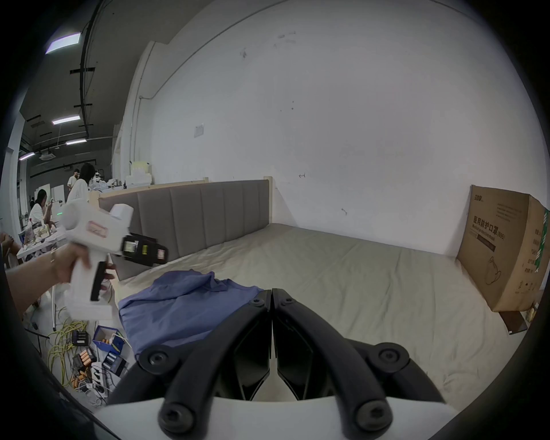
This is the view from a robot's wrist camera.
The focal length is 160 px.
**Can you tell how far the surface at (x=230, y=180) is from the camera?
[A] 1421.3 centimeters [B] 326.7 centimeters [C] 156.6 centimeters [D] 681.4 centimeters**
[C]

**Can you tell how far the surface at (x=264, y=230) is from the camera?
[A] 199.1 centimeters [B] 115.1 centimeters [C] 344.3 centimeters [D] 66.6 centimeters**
[B]

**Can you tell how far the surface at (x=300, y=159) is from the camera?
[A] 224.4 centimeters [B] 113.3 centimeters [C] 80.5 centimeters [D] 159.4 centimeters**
[B]

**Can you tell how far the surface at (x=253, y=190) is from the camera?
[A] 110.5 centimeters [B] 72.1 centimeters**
[A]

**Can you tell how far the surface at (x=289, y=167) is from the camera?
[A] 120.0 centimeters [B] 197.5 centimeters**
[A]

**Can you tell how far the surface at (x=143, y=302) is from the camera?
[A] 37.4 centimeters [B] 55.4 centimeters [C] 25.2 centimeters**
[A]

